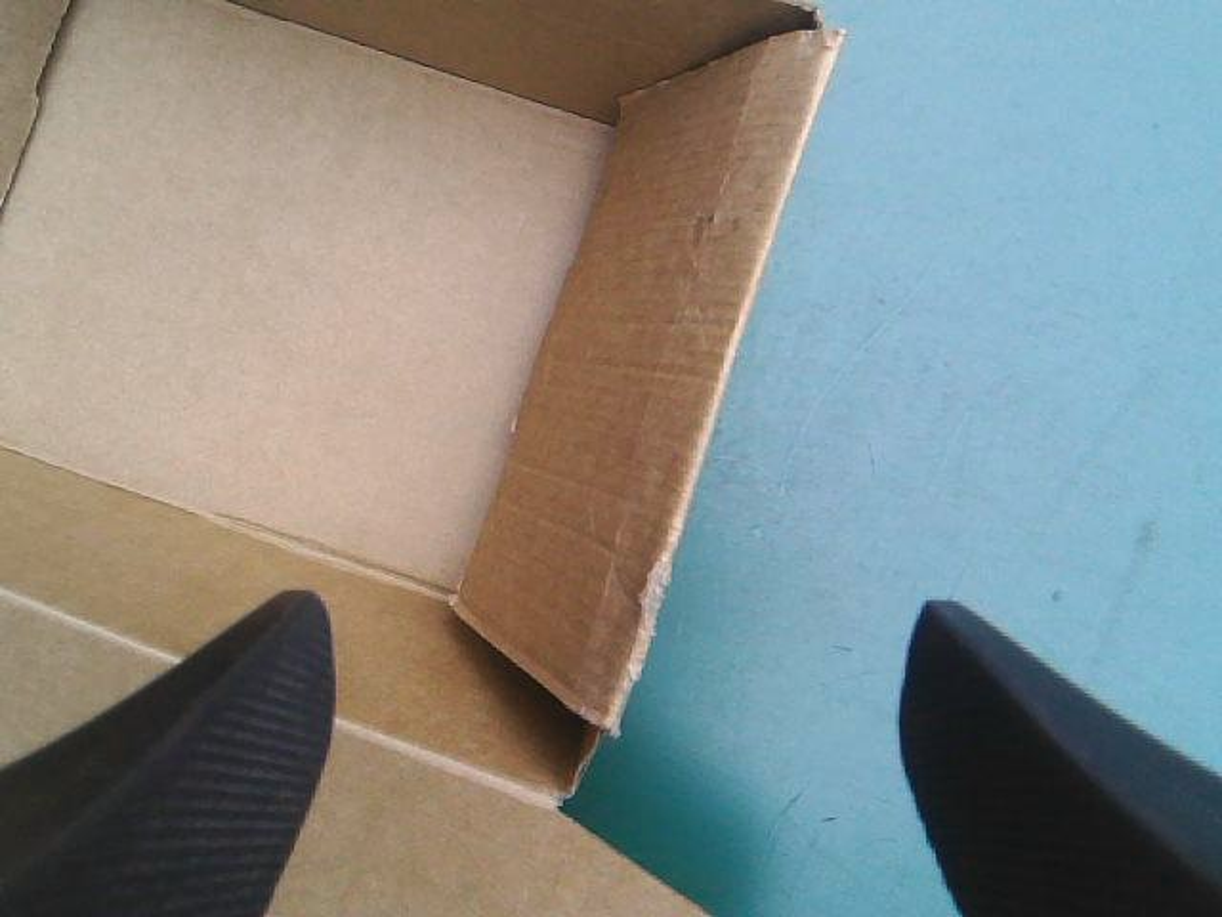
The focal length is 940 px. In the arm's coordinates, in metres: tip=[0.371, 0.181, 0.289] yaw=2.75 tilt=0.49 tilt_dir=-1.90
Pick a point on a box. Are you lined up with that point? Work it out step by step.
Box: at (379, 281)
Going straight down, the gripper lands at: (624, 606)
Offset right in the picture ≈ -0.089 m
Offset up in the picture ≈ 0.103 m
Picture right, in the arm's axes = (cos(yaw), sin(yaw)) = (cos(2.75), sin(2.75)) = (-0.924, 0.382)
Picture up, in the arm's axes = (-sin(yaw), cos(yaw)) = (-0.382, -0.924)
Move = offset right · picture right + offset up · picture up = -0.089 · (-0.924, 0.382) + 0.103 · (-0.382, -0.924) = (0.043, -0.129) m
Goal = tip + move = (0.371, 0.181) + (0.043, -0.129) = (0.414, 0.052) m
Distance to move = √(0.043² + (-0.129)²) = 0.136 m
Lined up (within 0.02 m)? 0.136 ≥ 0.02, so no
